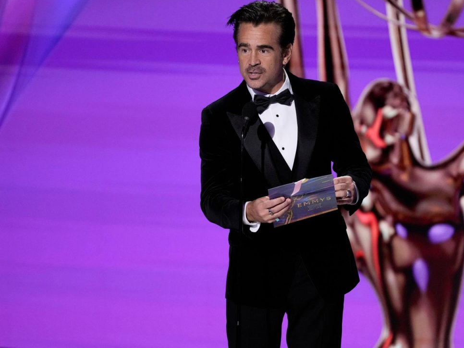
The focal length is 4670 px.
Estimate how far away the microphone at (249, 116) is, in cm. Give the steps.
Edges: (246, 103), (246, 134)
Physical size parallel to the image plane ≈ 8.9 cm
Size in the image = 134 - 103 = 31 px
Distance = focal length · physical size / size in the image = 4670 · 8.9 / 31 = 1340.7 cm
